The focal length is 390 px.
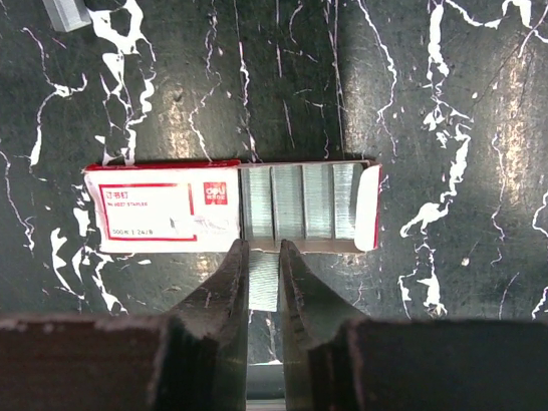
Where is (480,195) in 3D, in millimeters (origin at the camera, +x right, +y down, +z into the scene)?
(89, -4, 170)

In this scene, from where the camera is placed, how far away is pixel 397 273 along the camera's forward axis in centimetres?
18.5

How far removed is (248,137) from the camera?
16.9cm

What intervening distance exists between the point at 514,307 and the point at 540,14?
127mm

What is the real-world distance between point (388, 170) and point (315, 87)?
0.155 ft

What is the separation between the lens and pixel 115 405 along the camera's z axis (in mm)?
29

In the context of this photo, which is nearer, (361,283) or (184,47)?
(184,47)

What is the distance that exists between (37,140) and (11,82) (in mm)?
27

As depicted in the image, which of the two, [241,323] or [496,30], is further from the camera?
[496,30]

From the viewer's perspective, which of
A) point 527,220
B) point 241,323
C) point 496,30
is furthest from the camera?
point 527,220

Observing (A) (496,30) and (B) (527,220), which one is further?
(B) (527,220)

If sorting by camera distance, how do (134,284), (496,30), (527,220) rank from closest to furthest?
(496,30) < (527,220) < (134,284)

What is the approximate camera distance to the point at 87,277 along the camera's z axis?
199 millimetres

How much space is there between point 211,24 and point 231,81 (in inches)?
0.92

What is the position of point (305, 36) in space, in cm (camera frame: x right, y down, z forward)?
(1.2, -6.7, 15.4)

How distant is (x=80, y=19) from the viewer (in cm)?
15.3

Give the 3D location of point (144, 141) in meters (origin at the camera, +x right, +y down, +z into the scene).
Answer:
(-0.058, -0.028, 0.173)

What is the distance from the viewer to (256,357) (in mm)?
207

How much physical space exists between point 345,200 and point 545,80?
0.091 meters

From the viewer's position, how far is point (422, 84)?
15.7cm

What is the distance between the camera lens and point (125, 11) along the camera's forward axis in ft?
0.514

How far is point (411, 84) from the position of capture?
157 millimetres

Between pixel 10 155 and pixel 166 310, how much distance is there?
105 millimetres
